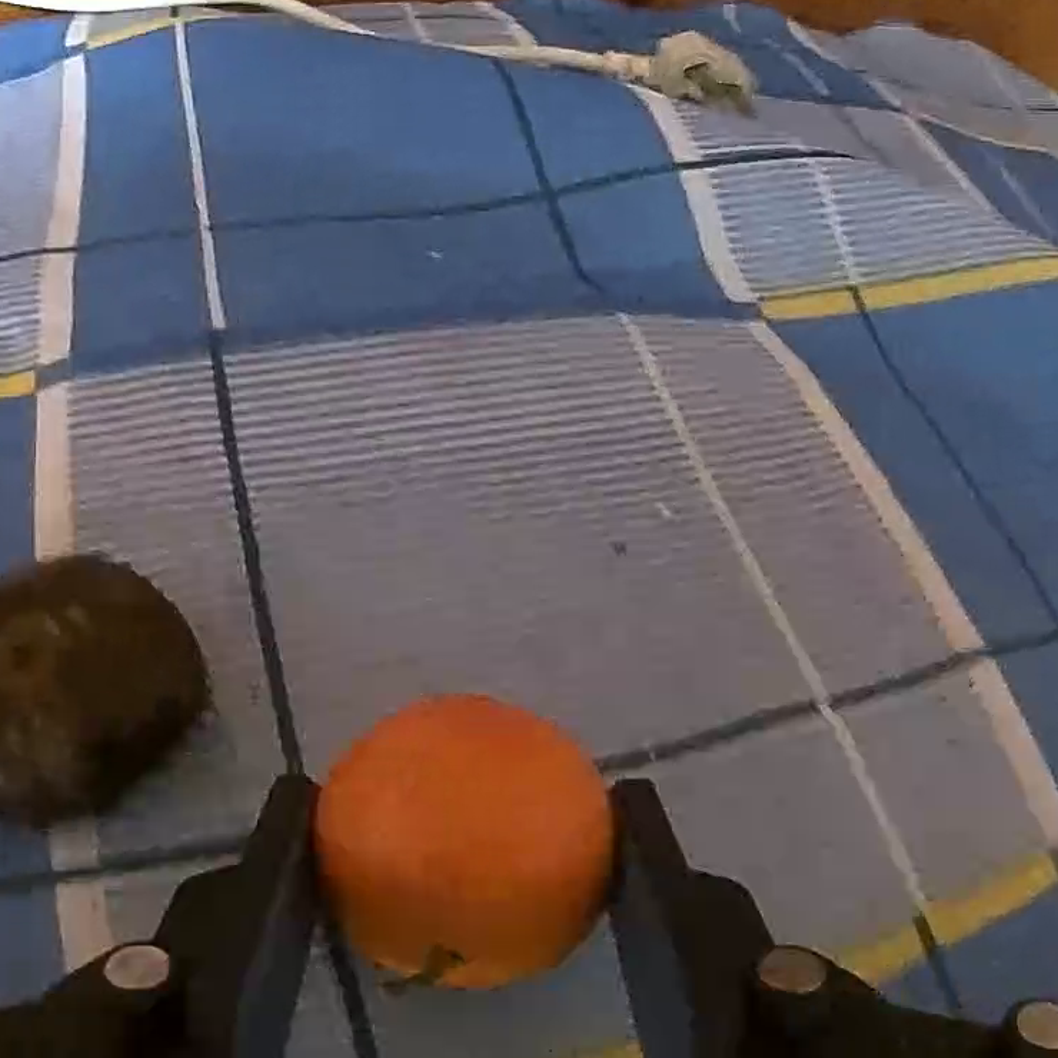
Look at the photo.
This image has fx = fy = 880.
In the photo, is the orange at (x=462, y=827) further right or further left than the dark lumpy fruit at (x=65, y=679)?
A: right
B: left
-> A
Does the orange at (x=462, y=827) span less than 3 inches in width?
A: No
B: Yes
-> B
